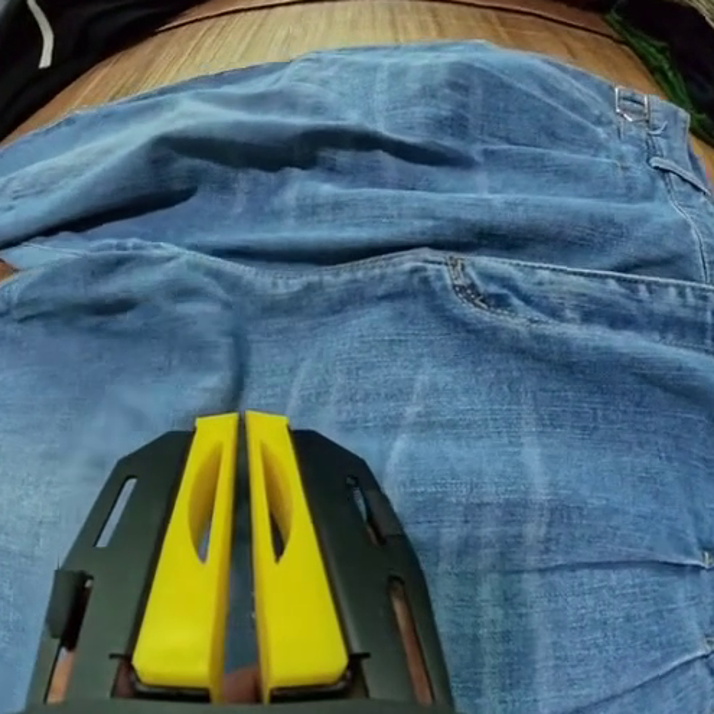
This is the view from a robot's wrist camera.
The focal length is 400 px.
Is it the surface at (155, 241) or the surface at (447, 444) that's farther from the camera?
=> The surface at (155, 241) sits farther back.
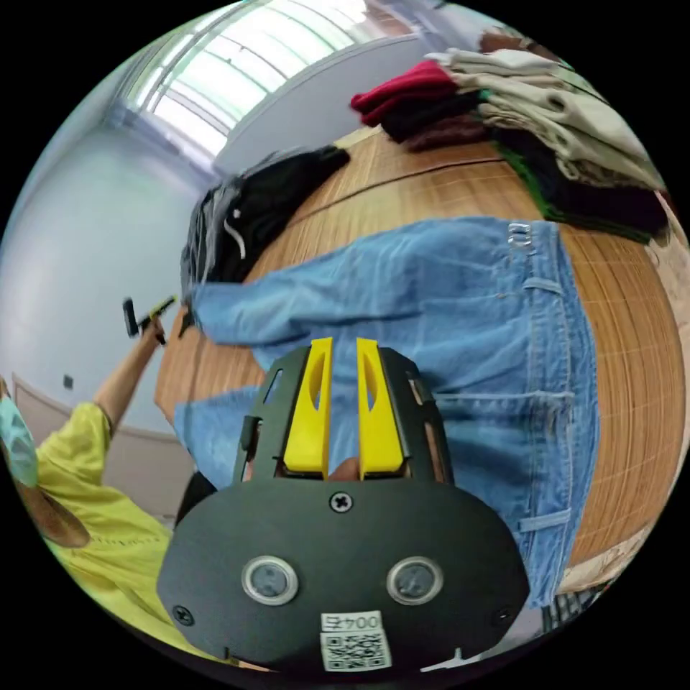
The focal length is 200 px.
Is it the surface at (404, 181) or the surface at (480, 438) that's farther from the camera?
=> The surface at (404, 181) sits farther back.
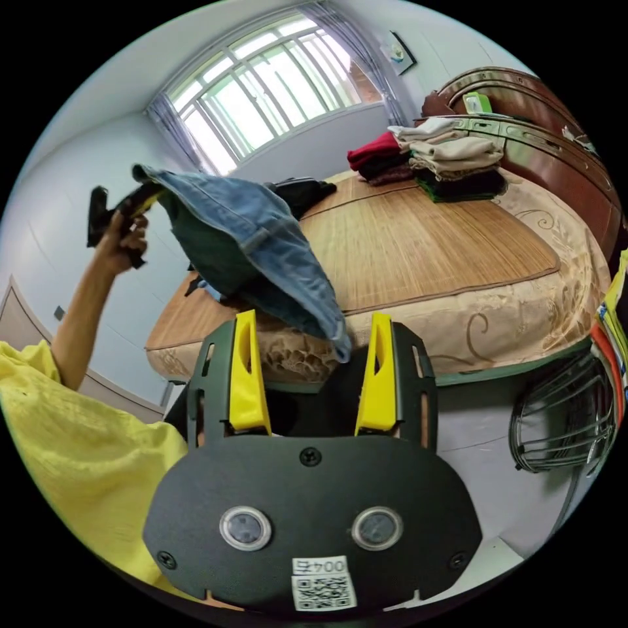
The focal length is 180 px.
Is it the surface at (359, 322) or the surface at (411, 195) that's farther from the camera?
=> The surface at (411, 195) sits farther back.
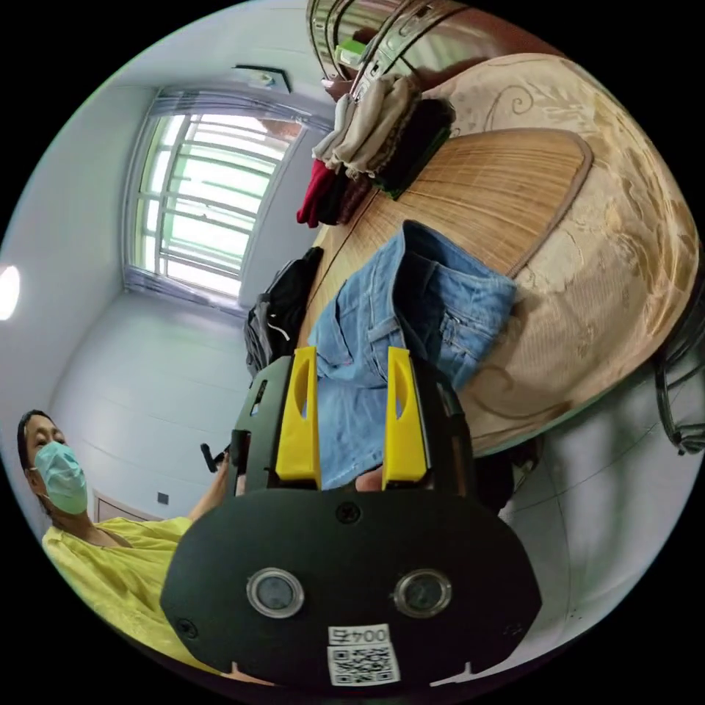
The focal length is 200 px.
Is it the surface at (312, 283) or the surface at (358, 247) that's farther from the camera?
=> The surface at (312, 283) sits farther back.
